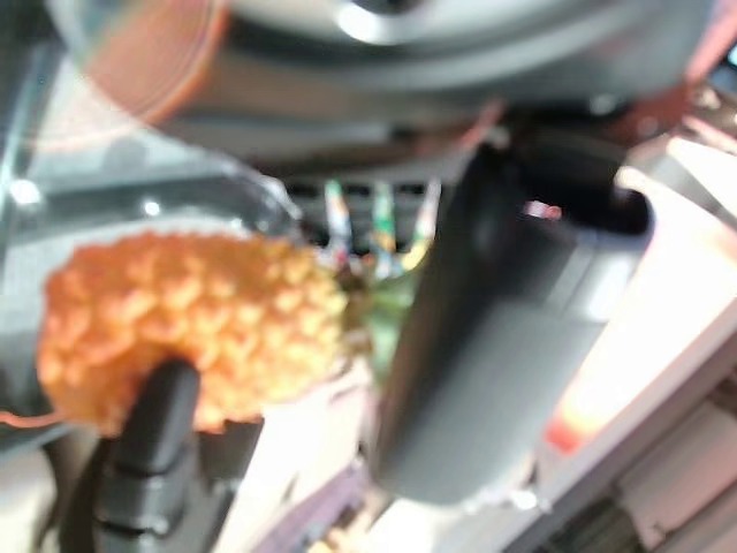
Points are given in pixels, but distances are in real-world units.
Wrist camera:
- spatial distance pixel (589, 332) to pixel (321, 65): 6.3 centimetres
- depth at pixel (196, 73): 5.3 centimetres
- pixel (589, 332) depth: 6.1 centimetres
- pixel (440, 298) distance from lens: 6.8 centimetres
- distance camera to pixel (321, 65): 5.5 centimetres
